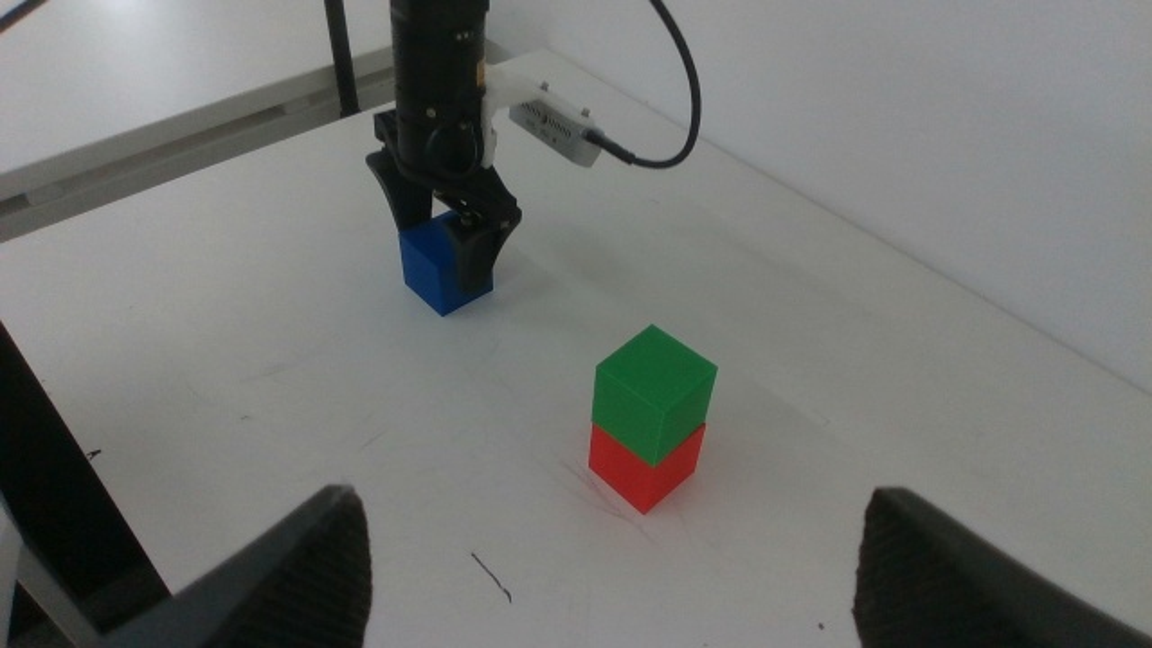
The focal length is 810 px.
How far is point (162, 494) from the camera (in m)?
0.505
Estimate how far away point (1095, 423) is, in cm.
59.6
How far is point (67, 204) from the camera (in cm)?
74.1
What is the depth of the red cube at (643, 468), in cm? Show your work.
Real span: about 6.6 cm
Edges: (591, 468), (693, 468)
Span in the image = 693 - 591 = 102 px
Distance = focal length * real span / span in the image = 810 * 6.6 / 102 = 52.4 cm
